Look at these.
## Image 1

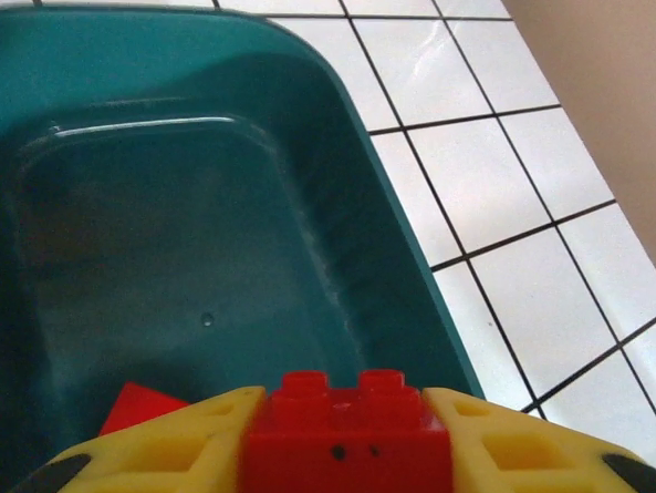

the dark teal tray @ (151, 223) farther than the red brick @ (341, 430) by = 0.14 meters
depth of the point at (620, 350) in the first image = 0.31 meters
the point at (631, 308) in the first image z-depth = 0.33 meters
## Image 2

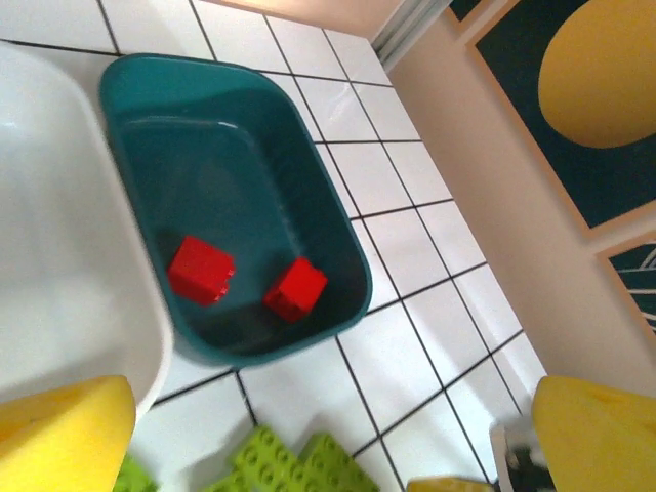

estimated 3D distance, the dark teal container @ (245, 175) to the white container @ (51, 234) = 0.17 meters
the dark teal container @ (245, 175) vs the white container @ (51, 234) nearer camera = The white container
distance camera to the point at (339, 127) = 0.50 meters
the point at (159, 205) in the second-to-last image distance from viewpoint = 0.22 meters
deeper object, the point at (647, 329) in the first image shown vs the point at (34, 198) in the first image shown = The point at (647, 329) in the first image shown
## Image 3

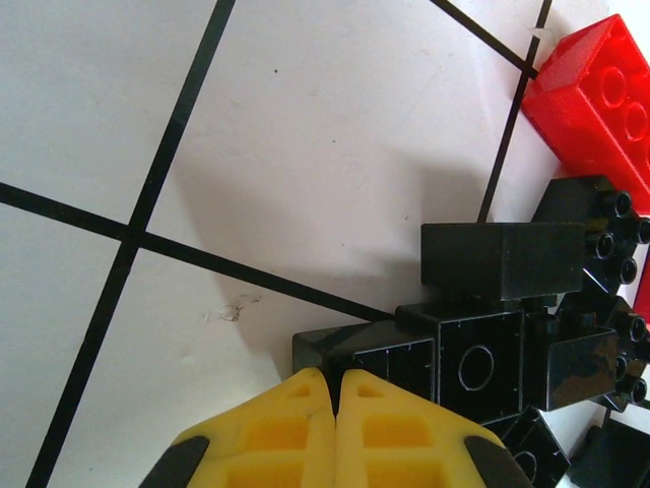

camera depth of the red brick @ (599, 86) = 0.13 meters
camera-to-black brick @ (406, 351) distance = 0.10 meters
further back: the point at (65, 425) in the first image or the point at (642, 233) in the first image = The point at (642, 233) in the first image
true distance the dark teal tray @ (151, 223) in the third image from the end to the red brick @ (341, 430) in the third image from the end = 0.17 meters
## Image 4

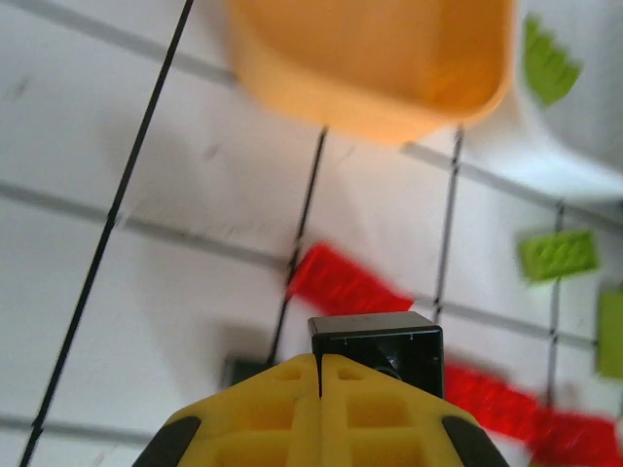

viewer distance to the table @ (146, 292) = 0.20 meters
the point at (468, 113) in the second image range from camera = 0.61 meters
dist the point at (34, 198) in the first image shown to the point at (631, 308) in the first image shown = 0.40 meters
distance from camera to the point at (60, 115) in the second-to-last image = 0.09 meters
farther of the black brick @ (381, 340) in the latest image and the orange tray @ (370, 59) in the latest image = The orange tray
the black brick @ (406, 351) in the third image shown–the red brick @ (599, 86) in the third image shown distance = 0.10 meters
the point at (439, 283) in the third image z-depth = 0.12 meters
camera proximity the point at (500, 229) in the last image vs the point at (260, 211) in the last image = The point at (260, 211) in the last image
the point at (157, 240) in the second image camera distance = 0.31 meters
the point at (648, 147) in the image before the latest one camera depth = 0.14 meters
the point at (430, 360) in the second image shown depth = 0.42 meters
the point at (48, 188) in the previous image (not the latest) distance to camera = 0.09 meters
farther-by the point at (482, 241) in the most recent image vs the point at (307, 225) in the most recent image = 0.04 meters
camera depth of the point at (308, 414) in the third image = 0.07 meters
